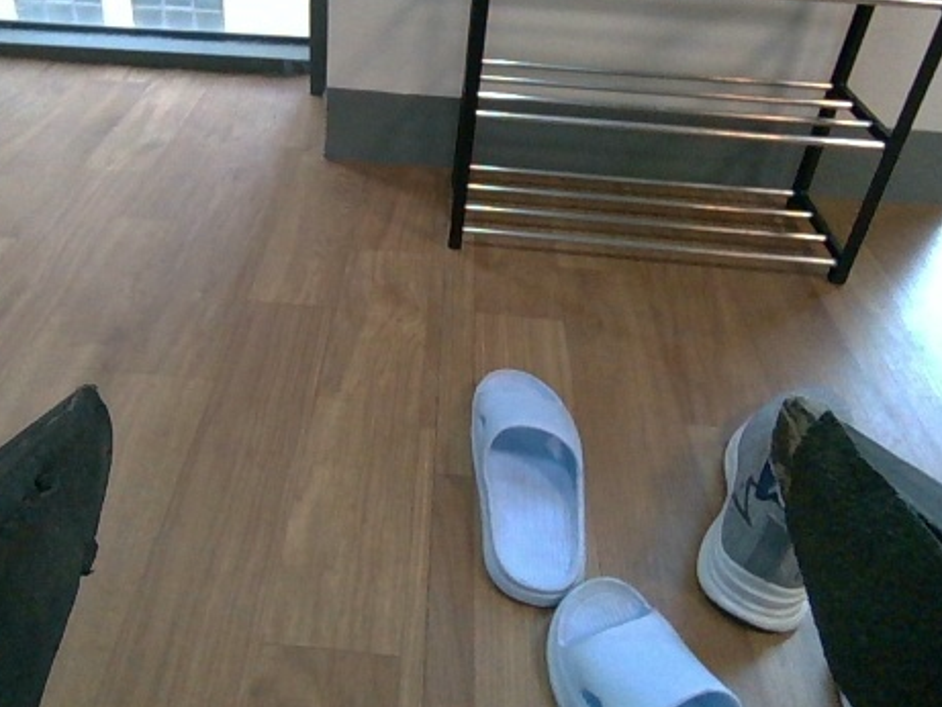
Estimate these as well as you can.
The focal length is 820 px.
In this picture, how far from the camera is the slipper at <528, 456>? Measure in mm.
717 millimetres

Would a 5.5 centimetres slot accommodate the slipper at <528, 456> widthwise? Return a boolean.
false

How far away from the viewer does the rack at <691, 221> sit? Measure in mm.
1096 millimetres

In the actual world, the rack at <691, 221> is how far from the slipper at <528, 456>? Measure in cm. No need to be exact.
53 centimetres

